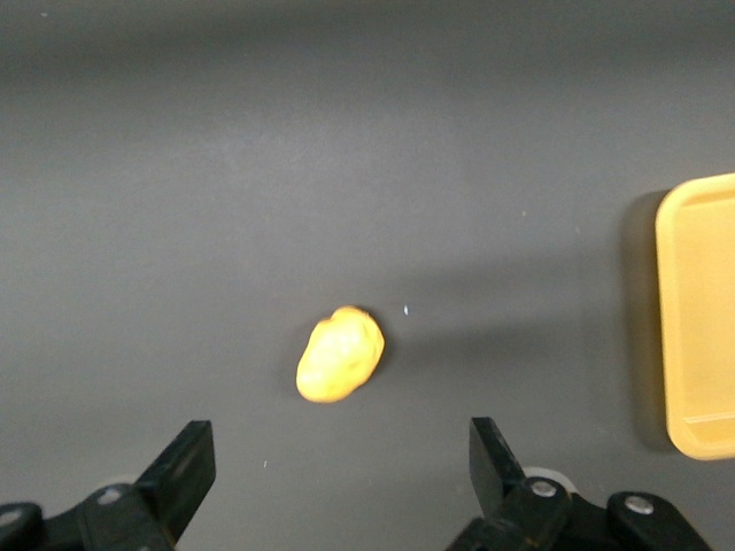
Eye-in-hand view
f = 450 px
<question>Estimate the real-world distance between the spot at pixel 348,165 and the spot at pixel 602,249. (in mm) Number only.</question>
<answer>252</answer>
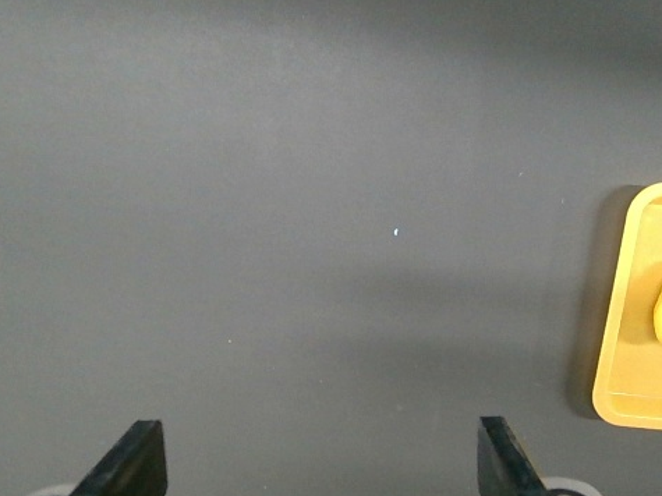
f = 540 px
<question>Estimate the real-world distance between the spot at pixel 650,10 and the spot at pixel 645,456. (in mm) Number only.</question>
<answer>489</answer>
